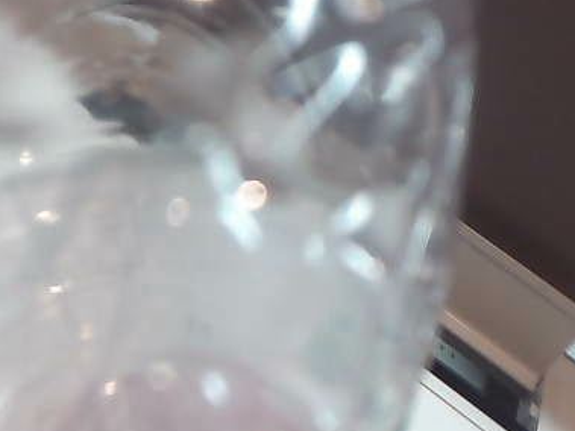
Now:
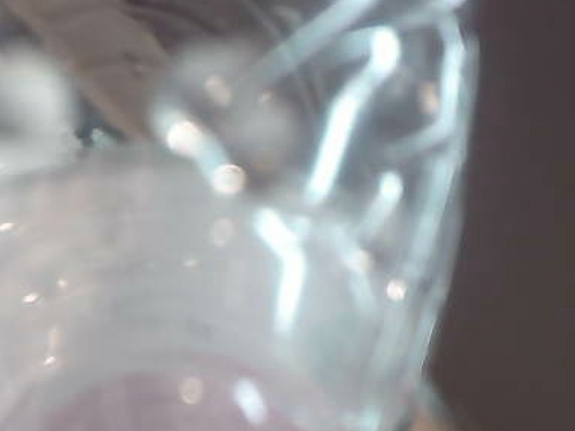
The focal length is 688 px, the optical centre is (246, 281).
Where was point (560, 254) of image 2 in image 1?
out of view
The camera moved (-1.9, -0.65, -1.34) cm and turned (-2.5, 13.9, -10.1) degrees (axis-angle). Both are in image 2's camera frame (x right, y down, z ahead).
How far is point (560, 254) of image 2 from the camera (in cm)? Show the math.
Match in image 1: out of view, so can't triangulate
Depth ~ 46.0 cm
